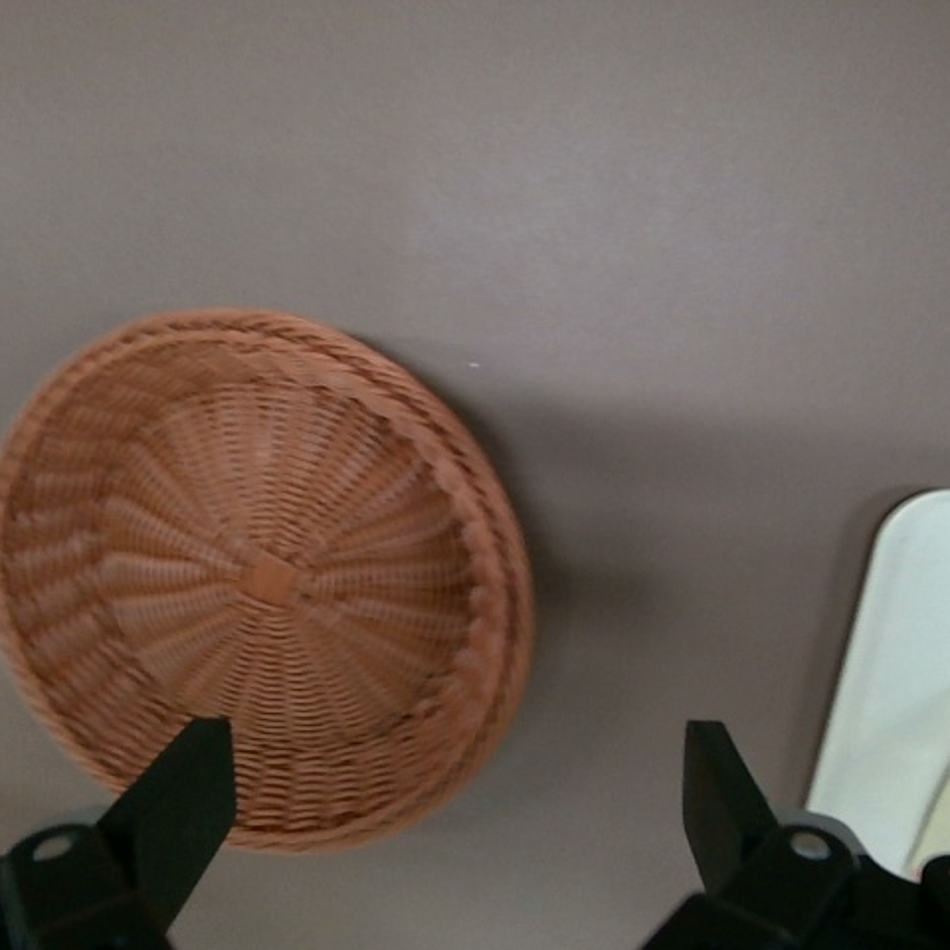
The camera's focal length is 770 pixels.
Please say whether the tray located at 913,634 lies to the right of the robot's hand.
Yes.
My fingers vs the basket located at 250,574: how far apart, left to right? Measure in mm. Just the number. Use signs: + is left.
+139
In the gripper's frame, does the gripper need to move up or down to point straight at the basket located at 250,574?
down
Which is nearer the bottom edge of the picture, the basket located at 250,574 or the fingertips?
The fingertips.
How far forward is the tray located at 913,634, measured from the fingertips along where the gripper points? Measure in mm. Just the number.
238
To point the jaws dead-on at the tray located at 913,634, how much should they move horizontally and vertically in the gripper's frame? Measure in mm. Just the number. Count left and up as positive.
-224, -68
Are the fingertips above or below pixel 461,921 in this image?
Above.
